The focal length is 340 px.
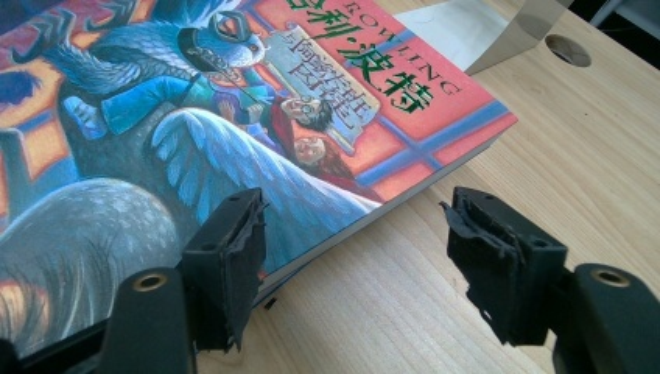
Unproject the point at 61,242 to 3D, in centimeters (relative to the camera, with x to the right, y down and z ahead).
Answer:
(-7.8, 1.6, 9.8)

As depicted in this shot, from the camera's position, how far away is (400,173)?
5.18 inches

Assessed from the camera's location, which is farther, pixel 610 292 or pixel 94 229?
pixel 94 229

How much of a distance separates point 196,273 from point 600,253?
0.785 feet

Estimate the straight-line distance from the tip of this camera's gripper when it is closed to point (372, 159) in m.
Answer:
0.03

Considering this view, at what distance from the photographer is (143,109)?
12.9 centimetres

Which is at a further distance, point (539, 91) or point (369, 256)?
point (539, 91)

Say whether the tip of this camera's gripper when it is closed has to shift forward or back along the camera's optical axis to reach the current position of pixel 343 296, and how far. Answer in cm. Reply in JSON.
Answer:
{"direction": "forward", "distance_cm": 4.6}

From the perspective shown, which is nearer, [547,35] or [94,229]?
[94,229]

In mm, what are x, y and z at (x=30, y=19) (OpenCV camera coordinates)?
(-125, -70, 141)

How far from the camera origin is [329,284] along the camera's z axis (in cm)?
16.0

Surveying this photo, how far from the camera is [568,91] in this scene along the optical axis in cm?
29.5

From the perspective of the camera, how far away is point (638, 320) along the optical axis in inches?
2.10

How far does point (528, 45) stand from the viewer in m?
0.31

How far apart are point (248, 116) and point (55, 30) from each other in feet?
0.29

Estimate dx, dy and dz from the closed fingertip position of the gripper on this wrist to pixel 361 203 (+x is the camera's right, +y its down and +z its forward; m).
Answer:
(0.003, -0.001, 0.010)

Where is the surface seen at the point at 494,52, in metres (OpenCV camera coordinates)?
(0.129, -0.105, 0.263)

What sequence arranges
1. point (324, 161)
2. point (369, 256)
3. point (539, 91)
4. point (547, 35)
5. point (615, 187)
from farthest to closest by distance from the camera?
point (547, 35)
point (539, 91)
point (615, 187)
point (369, 256)
point (324, 161)

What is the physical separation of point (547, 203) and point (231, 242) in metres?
0.22

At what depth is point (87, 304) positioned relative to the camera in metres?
0.09

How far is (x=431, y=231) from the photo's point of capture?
188 mm

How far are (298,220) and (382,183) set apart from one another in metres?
0.04

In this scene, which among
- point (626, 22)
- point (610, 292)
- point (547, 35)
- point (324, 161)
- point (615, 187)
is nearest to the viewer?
point (610, 292)

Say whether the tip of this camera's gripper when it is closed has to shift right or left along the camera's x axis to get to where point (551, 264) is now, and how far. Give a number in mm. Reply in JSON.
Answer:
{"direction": "right", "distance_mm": 36}

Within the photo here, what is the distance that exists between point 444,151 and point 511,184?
109mm

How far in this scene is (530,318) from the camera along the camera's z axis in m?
0.07

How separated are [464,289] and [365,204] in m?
0.09
